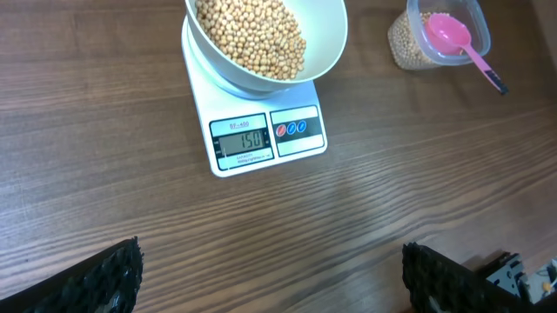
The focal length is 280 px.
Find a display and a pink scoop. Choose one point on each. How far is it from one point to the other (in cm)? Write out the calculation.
Display: pixel (242, 143), depth ≈ 31.6 cm
Pink scoop: pixel (449, 31), depth ≈ 44.9 cm
Gap in the image plane ≈ 36.5 cm
Depth gap = 44.9 - 31.6 = 13.3 cm
Total distance = sqrt(gap in the image plane^2 + depth gap^2) = sqrt(36.5^2 + 13.3^2) = 38.8 cm
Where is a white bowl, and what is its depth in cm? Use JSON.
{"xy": [319, 14], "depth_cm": 32.0}
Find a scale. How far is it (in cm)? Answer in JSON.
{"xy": [262, 126], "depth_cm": 32.7}
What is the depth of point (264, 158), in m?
0.326
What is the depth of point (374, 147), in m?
0.414
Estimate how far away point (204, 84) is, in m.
0.305
